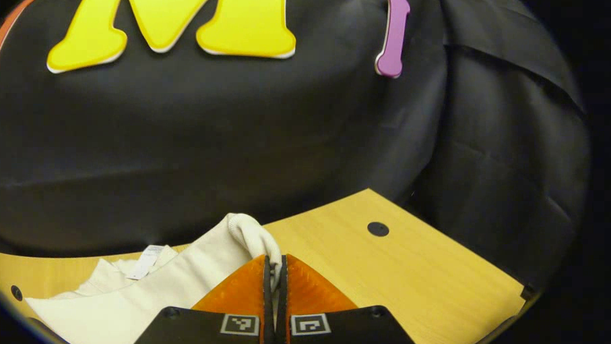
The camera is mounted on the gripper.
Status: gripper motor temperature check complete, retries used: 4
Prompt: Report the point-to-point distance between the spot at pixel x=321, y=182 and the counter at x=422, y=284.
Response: about 32.6 centimeters

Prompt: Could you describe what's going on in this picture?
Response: A gripper with orange and black fingers is at a pale wooden surface, with a cream-coloured cloth held at or resting against its tips. Behind it is a dark, creased backdrop with parts of bright yellow and purple shapes along the top.

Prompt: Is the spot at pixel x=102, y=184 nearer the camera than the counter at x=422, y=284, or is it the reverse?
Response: the spot at pixel x=102, y=184

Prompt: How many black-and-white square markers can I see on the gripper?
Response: Two

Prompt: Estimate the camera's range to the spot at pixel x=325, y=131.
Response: about 40.2 centimeters

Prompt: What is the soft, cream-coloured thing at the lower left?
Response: It's a piece of cloth with a small white tag.

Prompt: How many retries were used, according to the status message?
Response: 4 retries

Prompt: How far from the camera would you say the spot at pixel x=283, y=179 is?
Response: about 40.7 centimeters

